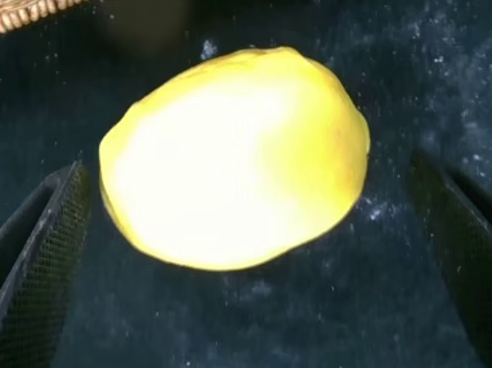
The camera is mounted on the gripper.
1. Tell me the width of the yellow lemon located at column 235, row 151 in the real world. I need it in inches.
Around 2.8in, I'd say.
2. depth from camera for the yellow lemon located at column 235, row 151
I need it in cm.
The yellow lemon located at column 235, row 151 sits about 10.6cm away.
